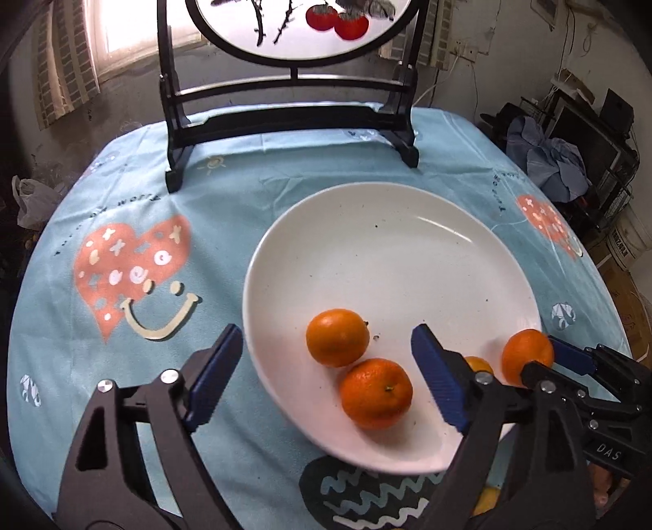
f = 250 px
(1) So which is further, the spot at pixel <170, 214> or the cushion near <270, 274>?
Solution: I can't tell, because I don't see any cushion.
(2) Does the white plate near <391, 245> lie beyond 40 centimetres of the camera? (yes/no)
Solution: no
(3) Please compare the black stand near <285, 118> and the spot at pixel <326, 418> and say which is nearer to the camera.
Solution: The spot at pixel <326, 418> is in front.
